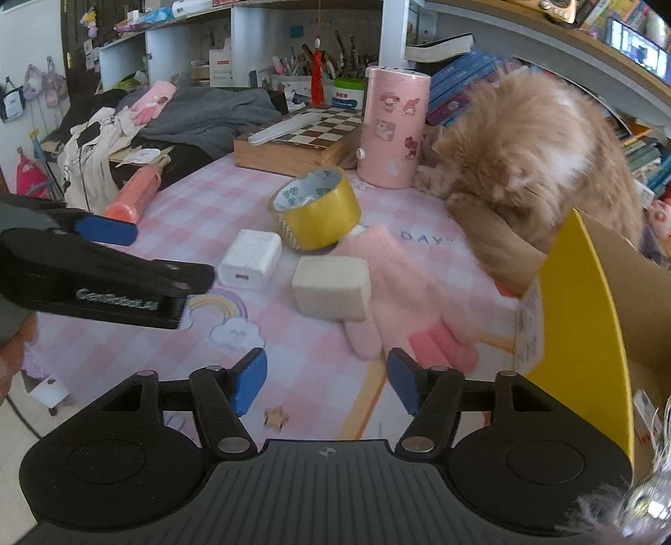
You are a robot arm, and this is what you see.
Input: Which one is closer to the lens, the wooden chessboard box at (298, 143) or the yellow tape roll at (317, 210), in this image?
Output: the yellow tape roll
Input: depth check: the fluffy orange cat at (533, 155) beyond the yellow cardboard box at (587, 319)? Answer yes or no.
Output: yes
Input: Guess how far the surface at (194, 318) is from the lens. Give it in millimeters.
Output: 237 mm
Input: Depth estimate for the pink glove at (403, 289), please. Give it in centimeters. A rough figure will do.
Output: 24 cm
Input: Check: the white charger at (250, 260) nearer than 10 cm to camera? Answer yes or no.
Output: no
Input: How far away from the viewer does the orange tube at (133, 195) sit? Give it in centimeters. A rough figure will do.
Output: 31 cm
